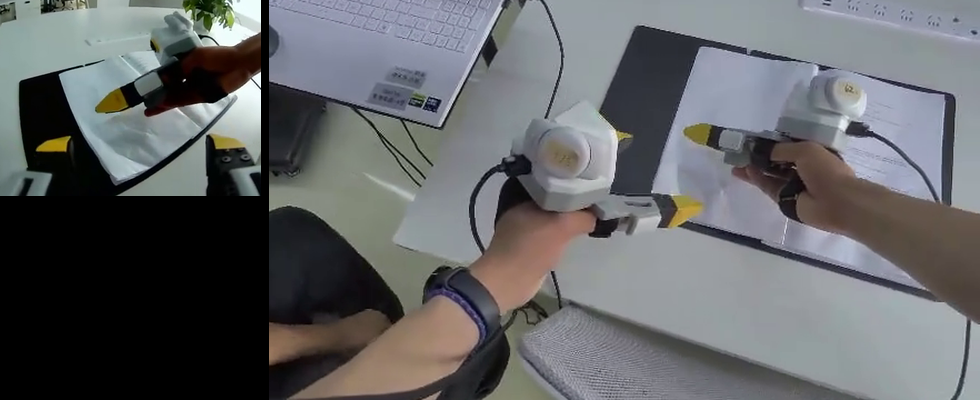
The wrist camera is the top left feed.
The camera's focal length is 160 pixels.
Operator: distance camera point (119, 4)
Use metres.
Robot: It's roughly 2.651 metres from the lens.
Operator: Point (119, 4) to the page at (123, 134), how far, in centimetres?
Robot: About 306.9 centimetres.
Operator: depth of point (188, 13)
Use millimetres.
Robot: Somewhere near 1225 millimetres.
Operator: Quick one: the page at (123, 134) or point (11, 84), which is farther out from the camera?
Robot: Farther: point (11, 84)
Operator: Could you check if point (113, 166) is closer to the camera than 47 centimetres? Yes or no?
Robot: Yes
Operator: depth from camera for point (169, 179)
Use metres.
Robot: About 0.206 metres.
